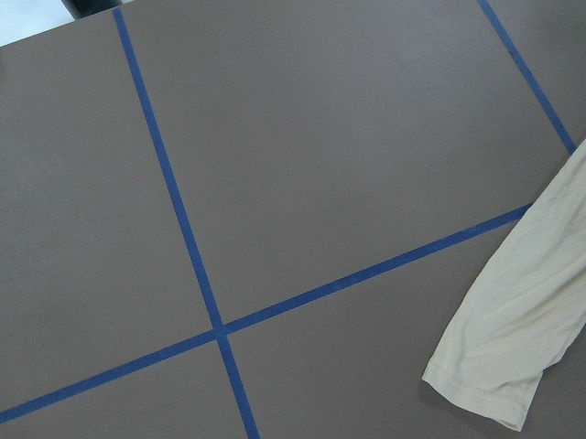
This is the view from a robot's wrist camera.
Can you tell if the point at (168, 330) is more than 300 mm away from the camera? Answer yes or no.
Yes
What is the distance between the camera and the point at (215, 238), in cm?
Somewhere near 42.8 cm.
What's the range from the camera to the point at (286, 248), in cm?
Approximately 42.3 cm.
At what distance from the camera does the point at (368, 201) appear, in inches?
Close to 17.1 in.
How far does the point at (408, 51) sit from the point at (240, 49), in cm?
roughly 18.9 cm
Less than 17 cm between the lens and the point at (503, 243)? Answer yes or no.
No
